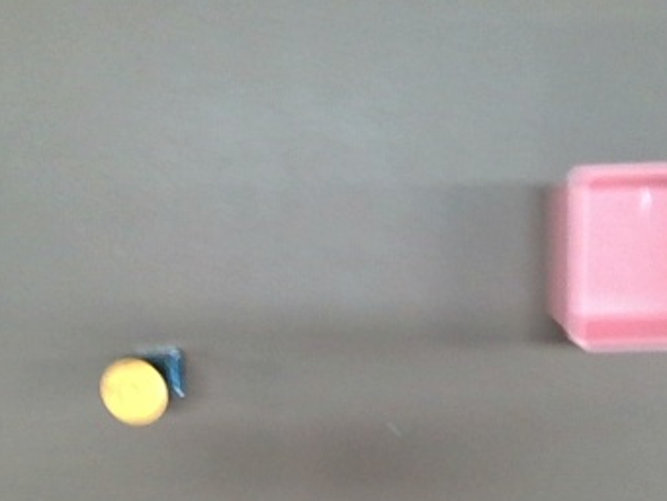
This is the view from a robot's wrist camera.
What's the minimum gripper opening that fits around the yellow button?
0.04 metres
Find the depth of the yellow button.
0.47 metres
